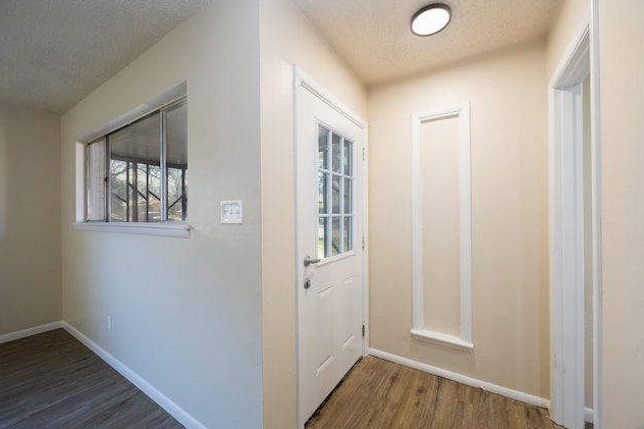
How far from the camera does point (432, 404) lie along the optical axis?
5.44 ft

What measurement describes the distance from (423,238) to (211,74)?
1.82 meters

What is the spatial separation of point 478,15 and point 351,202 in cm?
137

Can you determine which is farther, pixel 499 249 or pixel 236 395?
pixel 499 249

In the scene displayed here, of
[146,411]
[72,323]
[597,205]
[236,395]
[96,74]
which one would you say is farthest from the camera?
[72,323]

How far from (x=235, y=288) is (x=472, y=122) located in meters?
1.92

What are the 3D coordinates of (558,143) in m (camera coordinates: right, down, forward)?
(1.38, -0.41, 1.47)

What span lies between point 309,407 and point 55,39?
2770 millimetres

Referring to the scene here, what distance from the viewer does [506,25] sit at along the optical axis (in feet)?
4.97

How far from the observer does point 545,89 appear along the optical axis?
1.60 metres

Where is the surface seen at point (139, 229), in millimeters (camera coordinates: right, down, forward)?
(-1279, 106, 1756)

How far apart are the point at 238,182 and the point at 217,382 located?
3.51ft

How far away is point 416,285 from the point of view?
2.02 m

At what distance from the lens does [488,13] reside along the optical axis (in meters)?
1.43

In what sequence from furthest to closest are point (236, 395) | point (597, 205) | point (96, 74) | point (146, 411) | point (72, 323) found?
point (72, 323)
point (96, 74)
point (146, 411)
point (236, 395)
point (597, 205)

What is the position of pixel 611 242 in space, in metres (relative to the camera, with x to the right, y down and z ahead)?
(0.98, 0.09, 0.86)

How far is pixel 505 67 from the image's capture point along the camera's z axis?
5.64 ft

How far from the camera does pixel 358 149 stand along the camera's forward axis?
2.08m

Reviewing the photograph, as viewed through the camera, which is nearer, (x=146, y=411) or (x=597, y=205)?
(x=597, y=205)

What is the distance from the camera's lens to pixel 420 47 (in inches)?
67.4

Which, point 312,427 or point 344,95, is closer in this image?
point 312,427

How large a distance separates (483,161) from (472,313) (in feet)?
3.58

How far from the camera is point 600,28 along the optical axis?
0.90 m
